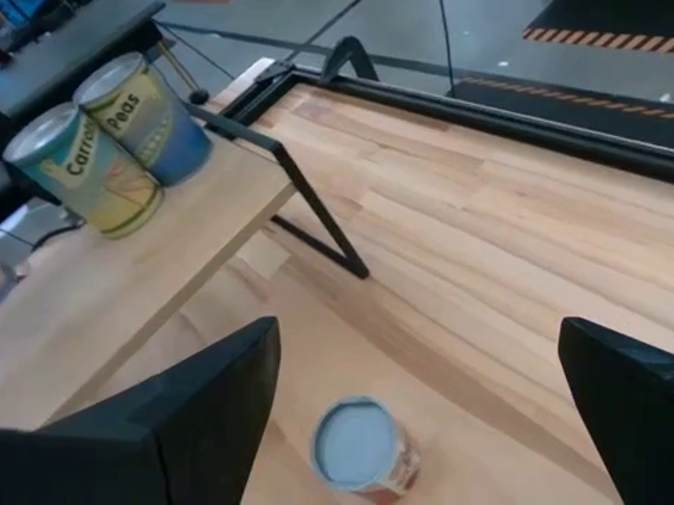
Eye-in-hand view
> Reading the objects left to right like words in a sentence, does the blue-grey-topped can @ (364, 453) come before or after the blue-lidded can @ (124, 96)?
After.
> If the arm must grab whichever item is horizontally nearer the left edge of the image, which does it take, the blue-grey-topped can @ (364, 453) or the blue-lidded can @ (124, 96)?
The blue-lidded can.
> Which side edge, right or left, would the silver-topped can @ (68, 155) leave the frame through if it took the longest horizontal path out?
Right.
> In a top-to-bottom list of what's in the photo, would the blue-grey-topped can @ (364, 453) be placed ahead of the silver-topped can @ (68, 155)?
No.
